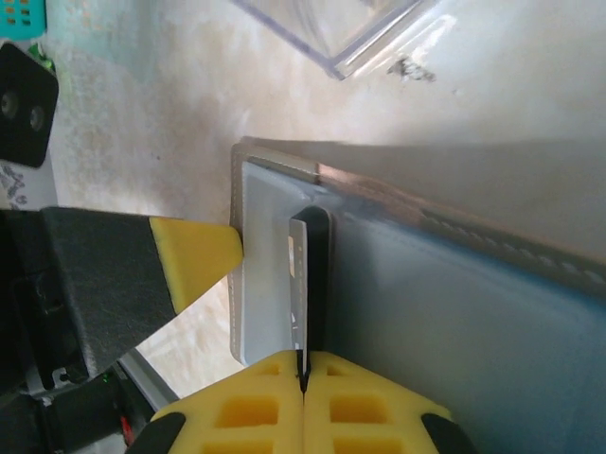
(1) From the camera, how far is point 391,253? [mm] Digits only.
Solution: 96
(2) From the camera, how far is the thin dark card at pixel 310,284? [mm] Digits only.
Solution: 105
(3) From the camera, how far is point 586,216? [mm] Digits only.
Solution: 71
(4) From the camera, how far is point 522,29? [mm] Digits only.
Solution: 74
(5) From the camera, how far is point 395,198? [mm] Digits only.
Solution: 103
